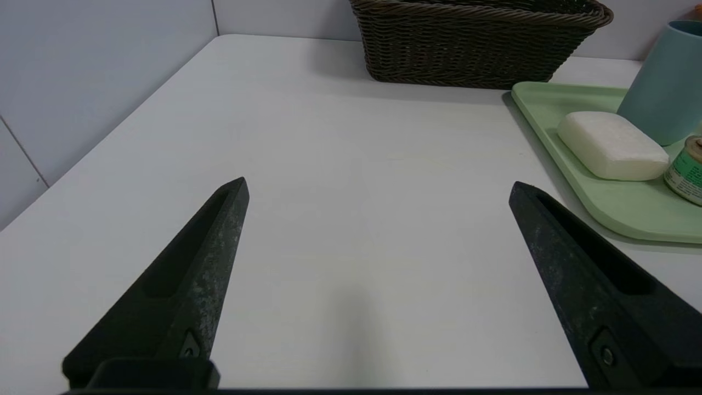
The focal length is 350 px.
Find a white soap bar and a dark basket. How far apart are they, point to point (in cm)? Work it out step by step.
White soap bar: at (620, 154), depth: about 29.4 cm
Dark basket: at (449, 43), depth: about 40.6 cm
Gap in the image plane: about 18.2 cm
Depth gap = 40.6 - 29.4 = 11.2 cm
Distance = sqrt(gap in the image plane^2 + depth gap^2) = sqrt(18.2^2 + 11.2^2) = 21.4 cm
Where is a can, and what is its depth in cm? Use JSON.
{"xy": [683, 173], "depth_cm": 29.2}
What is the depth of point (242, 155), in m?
0.322
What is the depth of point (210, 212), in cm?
10.0
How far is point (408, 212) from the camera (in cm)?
27.1
